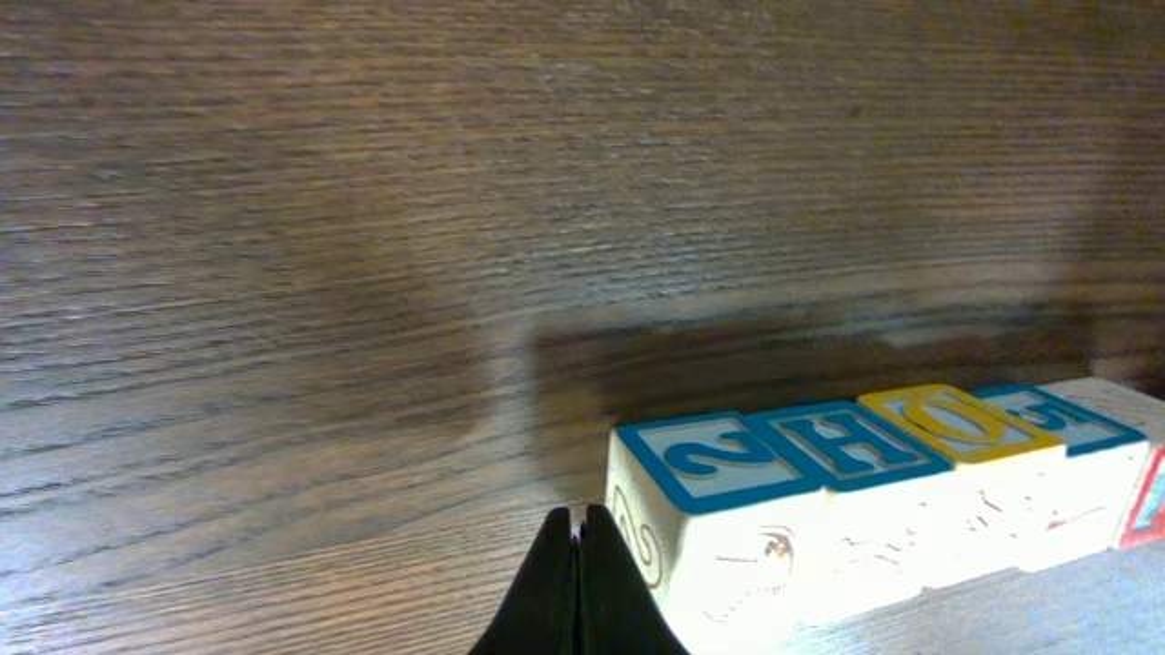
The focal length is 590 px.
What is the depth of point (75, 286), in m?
0.082
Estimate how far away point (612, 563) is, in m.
0.074
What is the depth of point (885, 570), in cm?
11.4
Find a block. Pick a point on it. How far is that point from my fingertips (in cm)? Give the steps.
Where the fingertips would meet: pixel (578, 538), depth ≈ 9.5 cm
Block: pixel (1094, 481), depth ≈ 13.1 cm
Ahead = object depth - fingertip depth = 13.1 - 9.5 = 3.6 cm
Right of the fingertips ≈ 11.5 cm
Down from the fingertips ≈ 0.0 cm
Total distance = √(ahead² + right² + down²) = √(3.6² + 11.5² + 0.0²) = 12.1 cm
